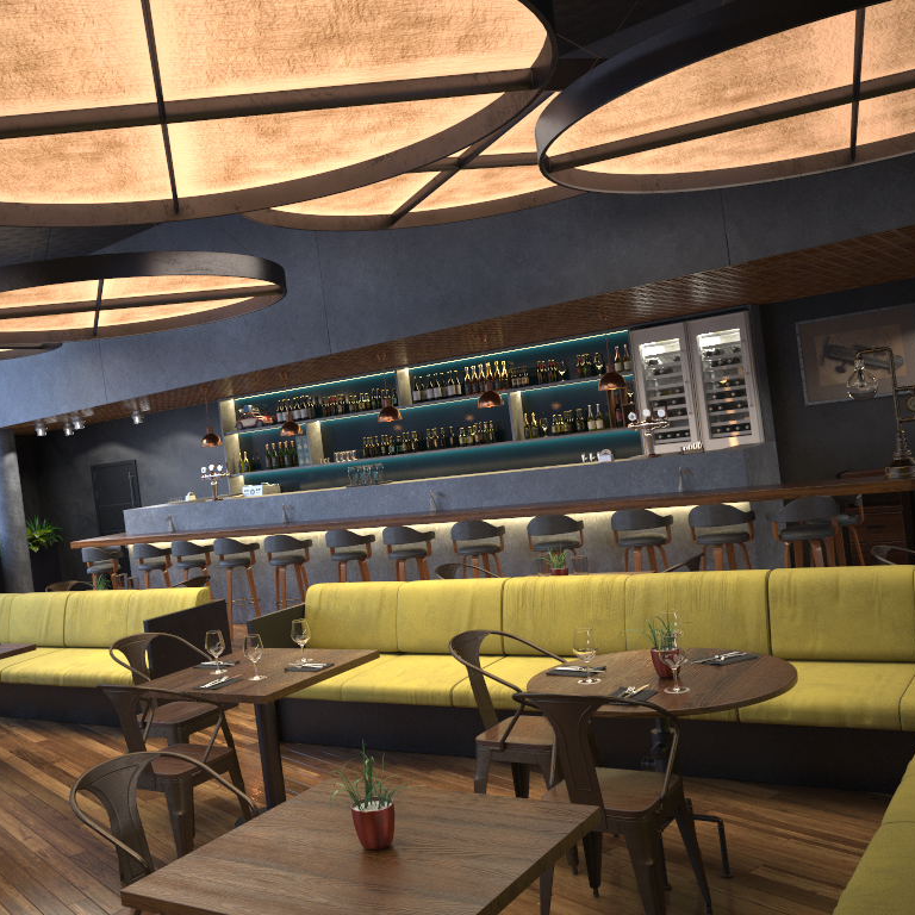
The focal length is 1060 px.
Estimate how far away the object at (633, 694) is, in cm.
388.1
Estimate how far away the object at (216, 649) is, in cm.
531.2
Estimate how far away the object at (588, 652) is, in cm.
417.7
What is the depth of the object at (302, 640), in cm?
532.3
